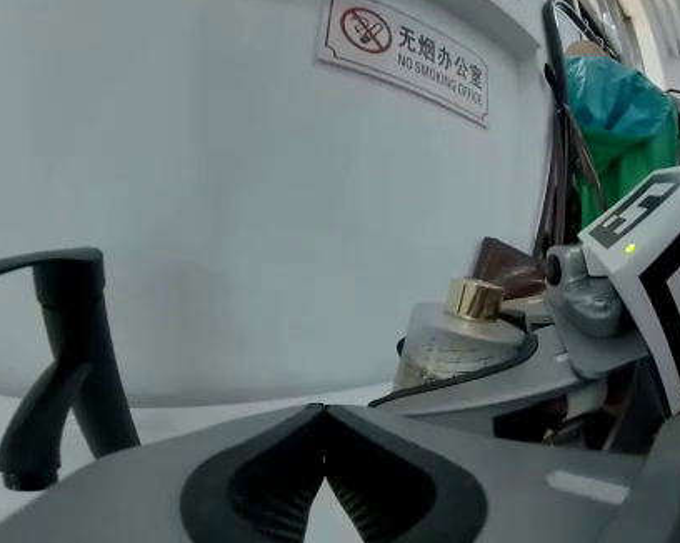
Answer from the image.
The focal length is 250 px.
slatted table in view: No
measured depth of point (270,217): 9.0 in
